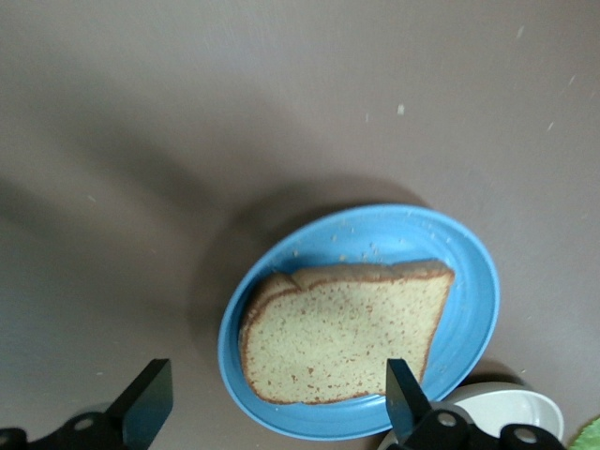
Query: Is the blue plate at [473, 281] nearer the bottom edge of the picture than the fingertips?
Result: No.
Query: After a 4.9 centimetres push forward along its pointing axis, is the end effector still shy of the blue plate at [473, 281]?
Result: yes
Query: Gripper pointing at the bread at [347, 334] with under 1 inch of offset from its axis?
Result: no
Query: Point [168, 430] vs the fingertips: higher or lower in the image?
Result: Point [168, 430] is lower in the image.
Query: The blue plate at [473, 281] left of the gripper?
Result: no
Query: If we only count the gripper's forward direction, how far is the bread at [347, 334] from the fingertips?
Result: 7.8 centimetres ahead.
